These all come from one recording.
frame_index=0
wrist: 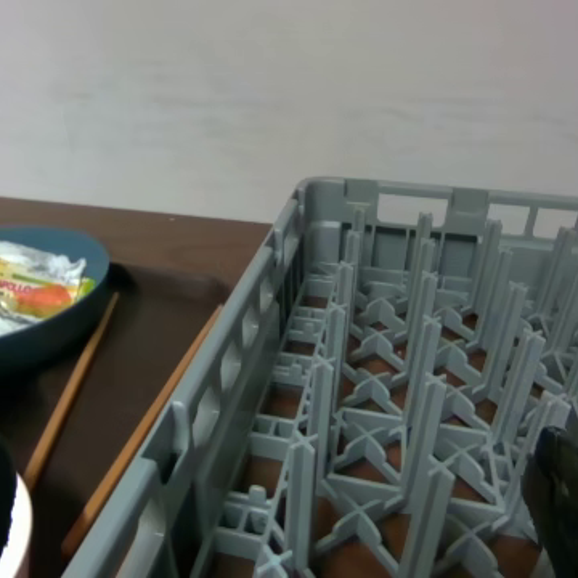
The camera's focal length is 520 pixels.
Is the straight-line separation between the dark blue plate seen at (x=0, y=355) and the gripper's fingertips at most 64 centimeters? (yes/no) yes
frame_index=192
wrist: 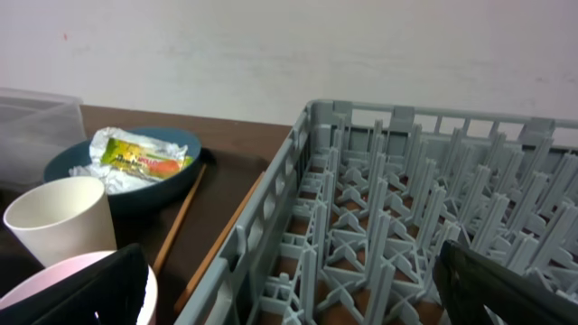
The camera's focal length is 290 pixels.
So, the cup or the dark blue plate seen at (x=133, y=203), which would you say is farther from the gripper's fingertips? the dark blue plate
